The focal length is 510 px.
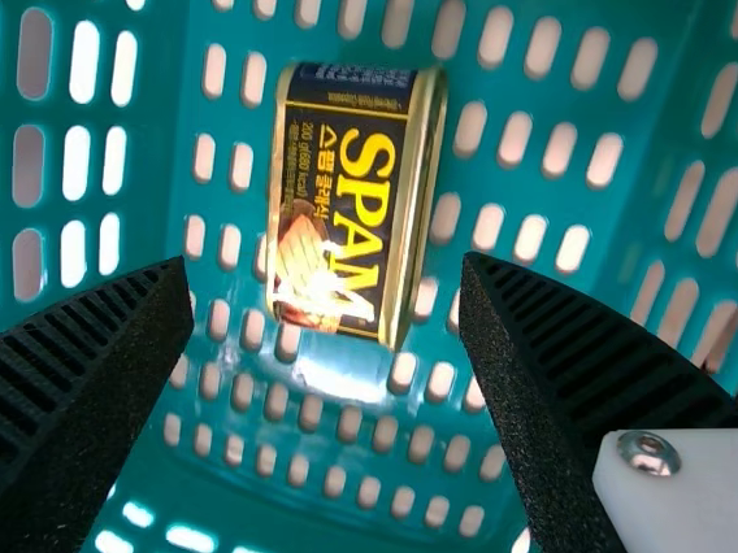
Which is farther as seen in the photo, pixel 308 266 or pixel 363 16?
pixel 363 16

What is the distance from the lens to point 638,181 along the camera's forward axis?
0.651ft

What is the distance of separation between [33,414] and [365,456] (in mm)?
206

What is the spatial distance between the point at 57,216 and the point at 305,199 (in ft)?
0.299

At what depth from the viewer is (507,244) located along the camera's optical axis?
21.7 centimetres

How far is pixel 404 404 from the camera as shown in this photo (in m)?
0.250

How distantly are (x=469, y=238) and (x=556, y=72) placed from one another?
7.3cm

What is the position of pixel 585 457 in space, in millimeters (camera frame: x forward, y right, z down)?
(73, 31, 26)

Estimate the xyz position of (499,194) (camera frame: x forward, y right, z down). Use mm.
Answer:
(211, 54, -34)

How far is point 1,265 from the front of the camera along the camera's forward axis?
162 millimetres

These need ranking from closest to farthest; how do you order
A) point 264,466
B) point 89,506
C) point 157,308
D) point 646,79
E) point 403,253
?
point 89,506 < point 157,308 < point 403,253 < point 646,79 < point 264,466

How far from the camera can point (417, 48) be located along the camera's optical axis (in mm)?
199

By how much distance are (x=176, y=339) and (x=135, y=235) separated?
0.114 m

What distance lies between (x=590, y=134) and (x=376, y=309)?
110 millimetres

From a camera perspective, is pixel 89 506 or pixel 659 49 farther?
pixel 659 49

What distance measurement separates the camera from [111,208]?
20.2cm

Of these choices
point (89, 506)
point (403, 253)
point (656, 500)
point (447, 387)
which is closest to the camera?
point (656, 500)

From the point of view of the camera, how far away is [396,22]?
0.197 m

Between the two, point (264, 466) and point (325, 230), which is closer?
point (325, 230)

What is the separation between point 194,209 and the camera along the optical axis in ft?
0.773

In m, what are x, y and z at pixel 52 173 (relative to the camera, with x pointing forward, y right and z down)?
(0.171, -0.110, -0.036)

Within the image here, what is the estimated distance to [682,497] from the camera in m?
0.062

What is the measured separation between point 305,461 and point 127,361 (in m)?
0.188
